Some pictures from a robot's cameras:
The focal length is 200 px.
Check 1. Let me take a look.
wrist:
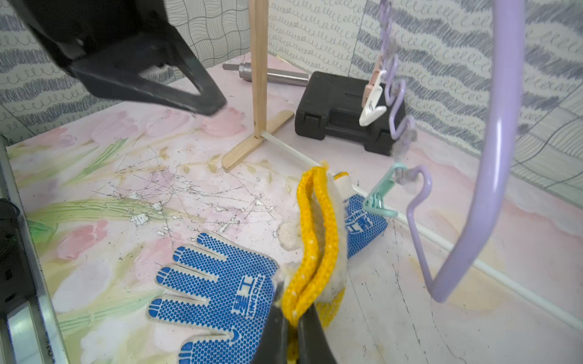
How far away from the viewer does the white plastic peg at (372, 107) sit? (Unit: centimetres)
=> Around 28.4 cm
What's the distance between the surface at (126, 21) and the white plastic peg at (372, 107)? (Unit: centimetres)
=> Around 26.8 cm
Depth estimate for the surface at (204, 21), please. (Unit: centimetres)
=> Around 61.7 cm
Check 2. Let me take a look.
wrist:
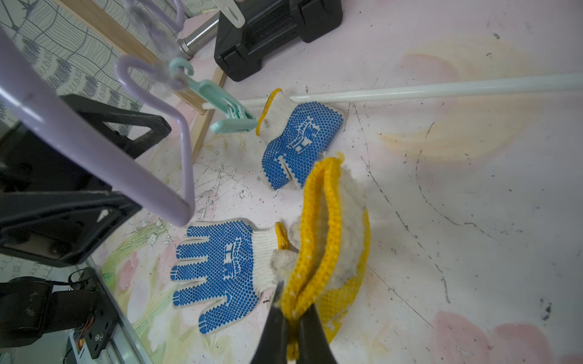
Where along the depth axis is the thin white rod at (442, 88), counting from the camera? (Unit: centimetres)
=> Around 22.1 cm
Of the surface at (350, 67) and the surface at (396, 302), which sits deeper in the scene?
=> The surface at (350, 67)
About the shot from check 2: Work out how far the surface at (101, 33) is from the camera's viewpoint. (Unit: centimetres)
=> Around 27.1 cm
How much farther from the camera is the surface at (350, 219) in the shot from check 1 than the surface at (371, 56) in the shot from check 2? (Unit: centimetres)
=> 4.9 cm
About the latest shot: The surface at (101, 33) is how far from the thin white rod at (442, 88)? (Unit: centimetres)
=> Around 42.8 cm
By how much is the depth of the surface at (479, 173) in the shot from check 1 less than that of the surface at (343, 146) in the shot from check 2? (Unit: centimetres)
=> 16.9 cm
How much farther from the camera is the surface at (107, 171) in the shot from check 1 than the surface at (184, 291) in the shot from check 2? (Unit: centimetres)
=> 8.6 cm
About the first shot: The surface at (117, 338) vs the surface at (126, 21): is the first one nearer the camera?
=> No
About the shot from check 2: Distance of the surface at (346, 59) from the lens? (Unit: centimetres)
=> Around 30.6 cm
